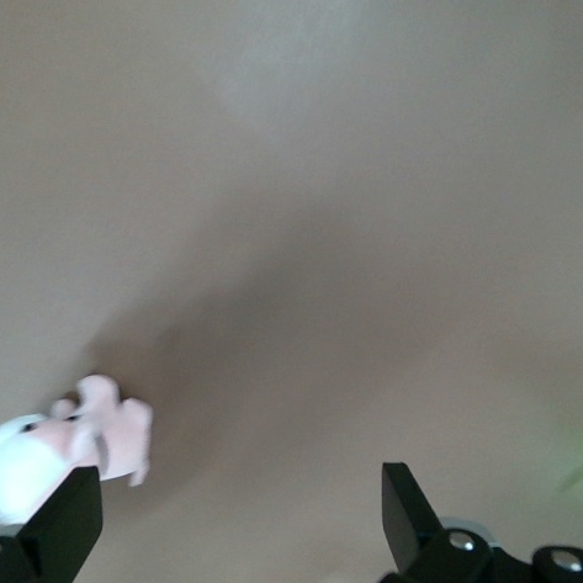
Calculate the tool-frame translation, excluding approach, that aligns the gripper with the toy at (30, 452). 21.1 cm to the left, 11.5 cm down.
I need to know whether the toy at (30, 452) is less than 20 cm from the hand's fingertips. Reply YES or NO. NO.
